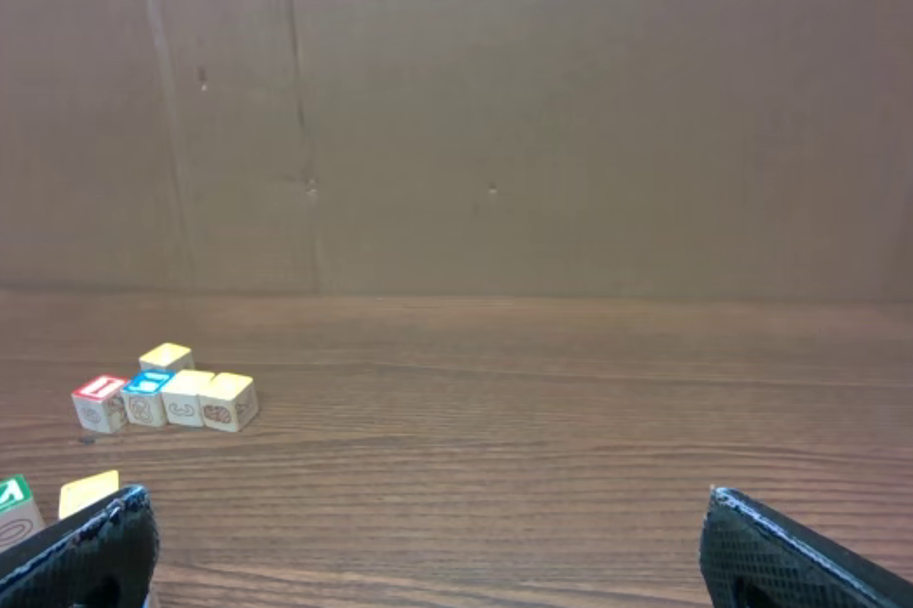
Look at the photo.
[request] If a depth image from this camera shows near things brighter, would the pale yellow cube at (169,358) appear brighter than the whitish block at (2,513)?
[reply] no
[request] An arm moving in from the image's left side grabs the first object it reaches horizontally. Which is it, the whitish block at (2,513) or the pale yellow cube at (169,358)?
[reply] the whitish block
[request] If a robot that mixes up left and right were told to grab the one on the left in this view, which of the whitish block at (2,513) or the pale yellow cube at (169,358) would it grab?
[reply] the pale yellow cube
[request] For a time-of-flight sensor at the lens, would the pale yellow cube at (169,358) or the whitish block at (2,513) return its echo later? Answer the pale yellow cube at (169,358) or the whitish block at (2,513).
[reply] the pale yellow cube
